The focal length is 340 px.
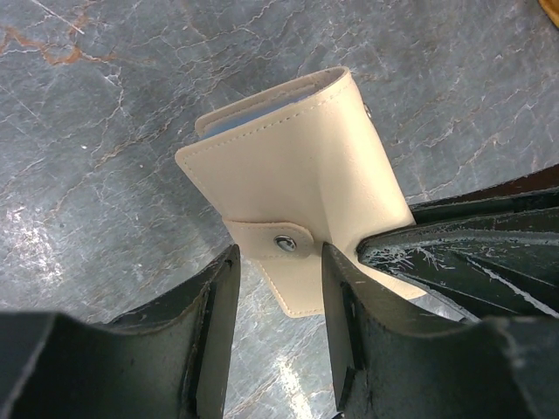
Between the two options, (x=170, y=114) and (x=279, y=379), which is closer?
(x=170, y=114)

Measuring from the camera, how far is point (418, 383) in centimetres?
4.8

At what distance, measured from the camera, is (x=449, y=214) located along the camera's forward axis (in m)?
0.13

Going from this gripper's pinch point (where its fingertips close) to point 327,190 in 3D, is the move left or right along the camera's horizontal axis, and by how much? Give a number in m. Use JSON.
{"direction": "right", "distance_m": 0.018}

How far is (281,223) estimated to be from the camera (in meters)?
0.14

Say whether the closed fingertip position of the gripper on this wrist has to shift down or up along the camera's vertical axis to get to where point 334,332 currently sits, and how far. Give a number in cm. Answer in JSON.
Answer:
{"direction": "down", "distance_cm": 1.9}

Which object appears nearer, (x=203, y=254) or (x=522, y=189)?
(x=522, y=189)

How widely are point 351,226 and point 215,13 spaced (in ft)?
0.50

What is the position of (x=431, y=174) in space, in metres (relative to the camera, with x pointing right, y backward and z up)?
(0.127, -0.293, 0.031)

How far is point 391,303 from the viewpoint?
0.282ft

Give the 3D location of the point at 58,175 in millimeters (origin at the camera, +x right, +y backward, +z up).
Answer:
(-116, -173, 18)

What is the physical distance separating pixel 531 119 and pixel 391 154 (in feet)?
0.64

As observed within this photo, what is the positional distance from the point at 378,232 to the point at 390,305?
55mm

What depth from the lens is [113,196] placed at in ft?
0.61

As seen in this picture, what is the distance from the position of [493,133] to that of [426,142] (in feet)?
0.30

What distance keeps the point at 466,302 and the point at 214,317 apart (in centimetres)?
10.2

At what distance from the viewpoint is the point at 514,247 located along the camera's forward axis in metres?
0.11

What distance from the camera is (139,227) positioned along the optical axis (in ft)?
0.63

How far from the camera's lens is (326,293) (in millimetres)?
132

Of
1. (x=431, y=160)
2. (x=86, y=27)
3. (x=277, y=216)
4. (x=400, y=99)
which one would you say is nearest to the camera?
(x=277, y=216)

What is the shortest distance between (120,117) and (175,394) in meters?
0.16

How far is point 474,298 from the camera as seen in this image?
0.14 meters

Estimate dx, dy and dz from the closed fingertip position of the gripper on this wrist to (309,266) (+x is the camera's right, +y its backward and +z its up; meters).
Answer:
(0.013, -0.008, -0.006)

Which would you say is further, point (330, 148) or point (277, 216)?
point (277, 216)

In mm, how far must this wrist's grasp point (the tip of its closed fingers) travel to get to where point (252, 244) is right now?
14

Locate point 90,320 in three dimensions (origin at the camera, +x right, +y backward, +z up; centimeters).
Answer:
(-10.7, -18.7, -6.1)

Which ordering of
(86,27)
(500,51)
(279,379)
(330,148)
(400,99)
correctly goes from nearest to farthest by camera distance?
(330,148) < (86,27) < (279,379) < (400,99) < (500,51)
